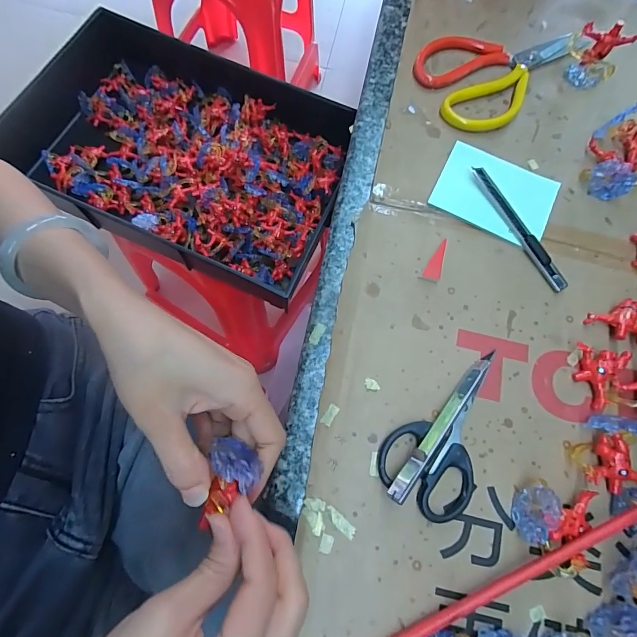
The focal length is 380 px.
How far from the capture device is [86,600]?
1.073 ft

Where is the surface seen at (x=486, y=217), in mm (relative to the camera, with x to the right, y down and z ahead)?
(144, -87, 323)

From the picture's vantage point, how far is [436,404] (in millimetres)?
281

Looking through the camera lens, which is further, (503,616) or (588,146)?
(588,146)

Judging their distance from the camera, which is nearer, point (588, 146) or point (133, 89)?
point (588, 146)

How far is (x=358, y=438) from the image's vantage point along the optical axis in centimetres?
27.3

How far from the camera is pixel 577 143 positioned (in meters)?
0.36

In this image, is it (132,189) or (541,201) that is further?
(132,189)

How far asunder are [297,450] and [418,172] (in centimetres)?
25.5

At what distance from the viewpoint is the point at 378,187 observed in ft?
1.09

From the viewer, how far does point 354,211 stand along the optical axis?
33.2cm

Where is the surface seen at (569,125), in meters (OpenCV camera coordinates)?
(0.247, -0.190, 0.371)

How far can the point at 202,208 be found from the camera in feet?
1.81

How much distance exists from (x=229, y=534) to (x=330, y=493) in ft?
0.28

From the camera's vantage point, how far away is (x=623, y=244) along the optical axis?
337 mm

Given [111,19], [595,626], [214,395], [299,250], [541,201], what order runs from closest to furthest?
[214,395] → [595,626] → [541,201] → [299,250] → [111,19]

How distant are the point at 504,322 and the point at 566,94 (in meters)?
0.27

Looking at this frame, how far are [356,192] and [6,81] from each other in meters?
2.23

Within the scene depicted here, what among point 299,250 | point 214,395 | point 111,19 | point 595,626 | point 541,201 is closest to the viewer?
point 214,395

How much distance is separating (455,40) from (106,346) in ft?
1.40

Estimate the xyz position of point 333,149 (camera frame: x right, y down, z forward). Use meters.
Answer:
(0.025, -0.279, 0.621)

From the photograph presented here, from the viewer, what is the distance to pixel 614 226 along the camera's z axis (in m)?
0.34

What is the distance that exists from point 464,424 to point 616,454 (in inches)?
4.11
